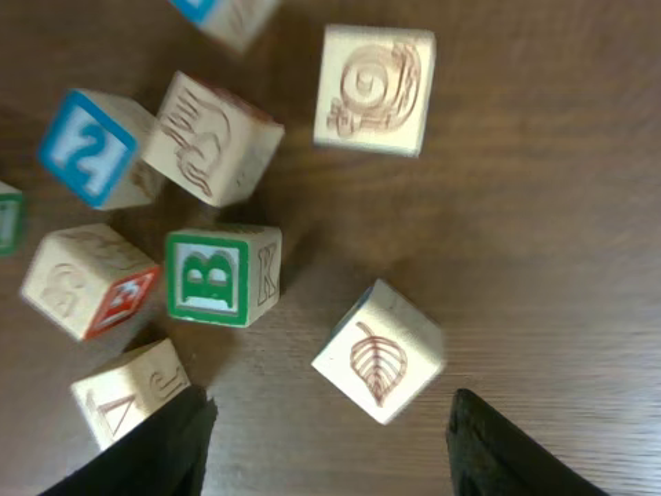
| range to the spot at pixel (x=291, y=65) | 15.9 cm |
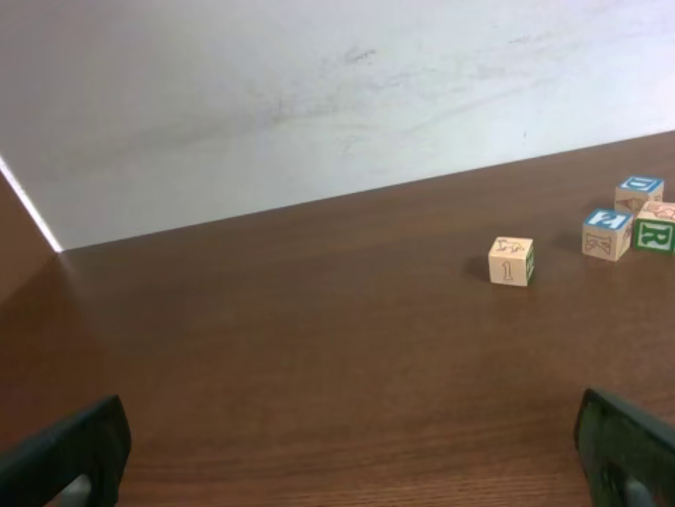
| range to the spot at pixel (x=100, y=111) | 60.9 cm |
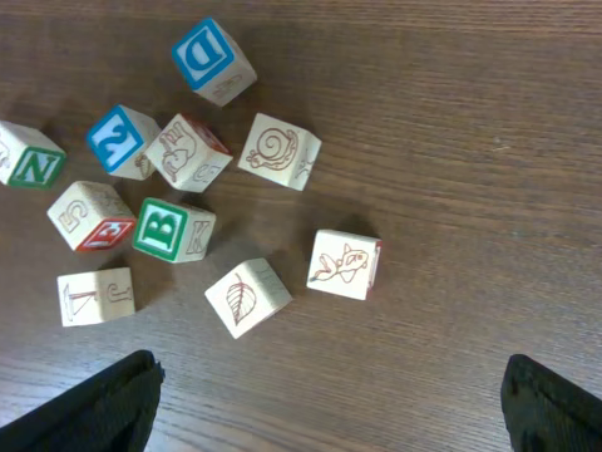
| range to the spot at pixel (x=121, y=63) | 27.8 cm |
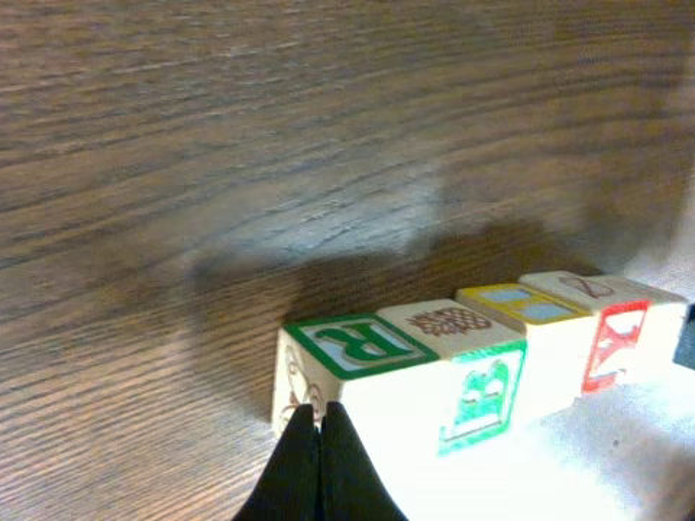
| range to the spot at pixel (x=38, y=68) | 7.8 cm |
